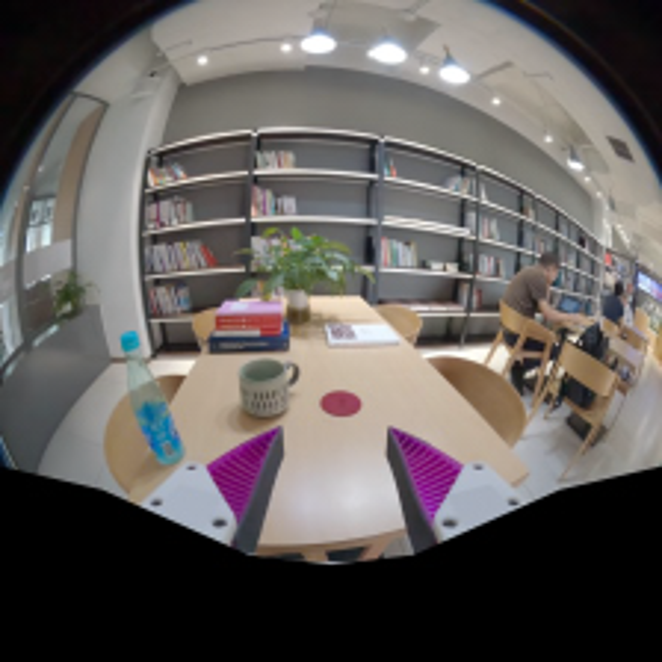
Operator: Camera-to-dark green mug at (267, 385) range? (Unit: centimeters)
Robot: 45.3 cm
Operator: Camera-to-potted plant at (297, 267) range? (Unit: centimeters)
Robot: 86.3 cm
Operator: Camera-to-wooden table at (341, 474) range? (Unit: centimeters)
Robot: 36.2 cm
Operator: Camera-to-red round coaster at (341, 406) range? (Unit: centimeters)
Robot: 53.2 cm
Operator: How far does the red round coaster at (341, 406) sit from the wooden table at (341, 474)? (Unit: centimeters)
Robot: 18.3 cm
